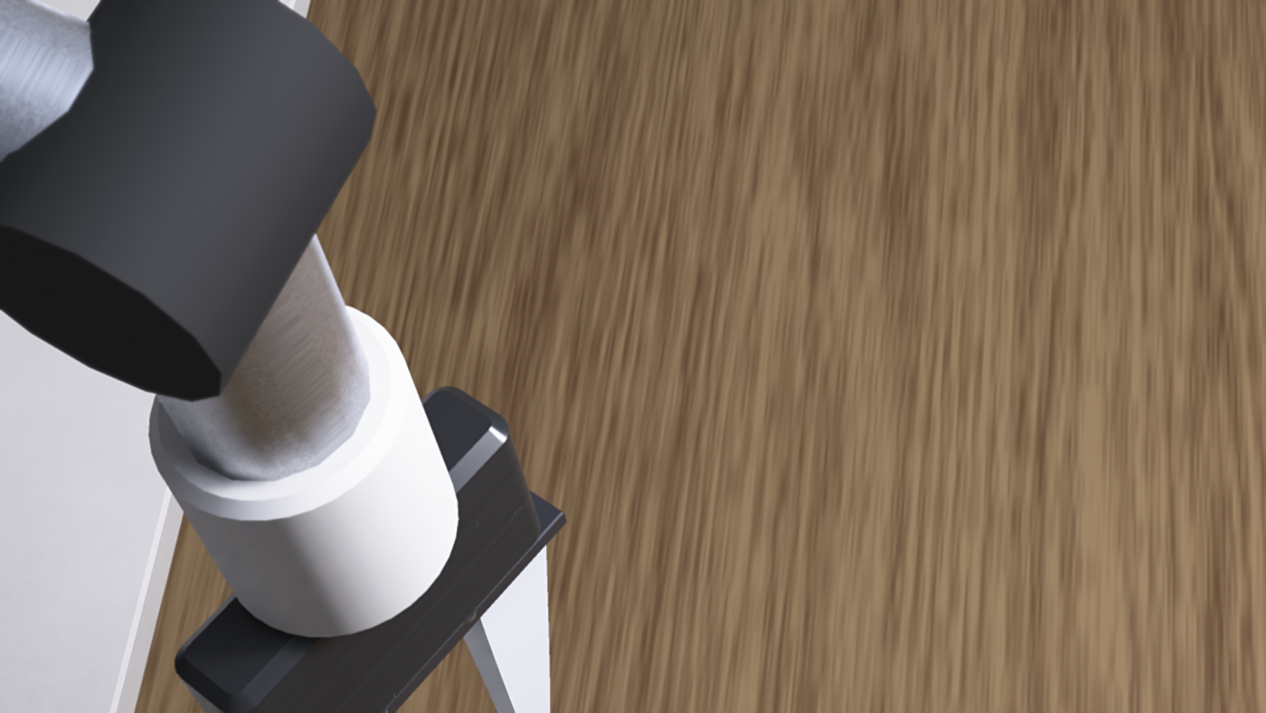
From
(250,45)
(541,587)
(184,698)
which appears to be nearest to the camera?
(250,45)

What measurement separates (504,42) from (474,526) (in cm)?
116.3

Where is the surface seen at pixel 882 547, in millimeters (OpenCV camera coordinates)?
(184, 141, 1411)

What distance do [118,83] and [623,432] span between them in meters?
1.13

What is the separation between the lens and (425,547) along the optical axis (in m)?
0.43

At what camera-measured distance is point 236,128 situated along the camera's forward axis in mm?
326

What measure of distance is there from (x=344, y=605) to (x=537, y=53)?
1.21m

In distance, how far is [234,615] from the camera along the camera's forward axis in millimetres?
441

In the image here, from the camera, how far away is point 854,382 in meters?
1.47

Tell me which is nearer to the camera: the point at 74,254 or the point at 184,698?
the point at 74,254

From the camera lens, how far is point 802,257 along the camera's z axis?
1.51 metres

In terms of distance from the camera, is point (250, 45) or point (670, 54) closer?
point (250, 45)

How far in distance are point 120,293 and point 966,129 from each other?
131.5 centimetres

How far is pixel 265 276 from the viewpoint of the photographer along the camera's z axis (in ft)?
1.10

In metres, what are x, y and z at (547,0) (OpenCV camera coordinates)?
(-0.072, -0.301, 1.613)

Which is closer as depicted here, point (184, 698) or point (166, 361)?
point (166, 361)

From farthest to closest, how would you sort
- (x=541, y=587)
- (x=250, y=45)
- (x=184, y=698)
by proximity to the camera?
(x=184, y=698)
(x=541, y=587)
(x=250, y=45)

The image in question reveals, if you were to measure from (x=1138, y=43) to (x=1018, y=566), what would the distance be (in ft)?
1.60

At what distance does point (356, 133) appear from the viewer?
35.0 centimetres

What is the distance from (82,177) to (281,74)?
39 mm

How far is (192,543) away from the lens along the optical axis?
1395mm

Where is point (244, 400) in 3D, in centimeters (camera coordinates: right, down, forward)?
(-7.5, 0.8, 36.8)

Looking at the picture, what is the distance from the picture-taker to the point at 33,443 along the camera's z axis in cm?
78.2
